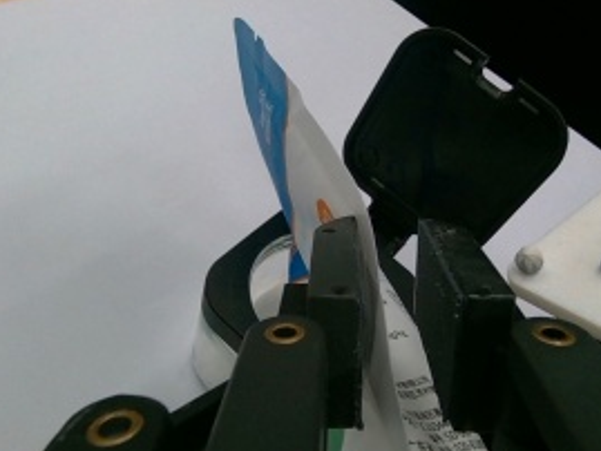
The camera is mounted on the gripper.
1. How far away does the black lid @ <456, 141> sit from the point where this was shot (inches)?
The black lid @ <456, 141> lies at roughly 7.3 in from the camera.
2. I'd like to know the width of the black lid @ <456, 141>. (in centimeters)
A grasp on the black lid @ <456, 141> requires a jaw opening of about 7.2 cm.
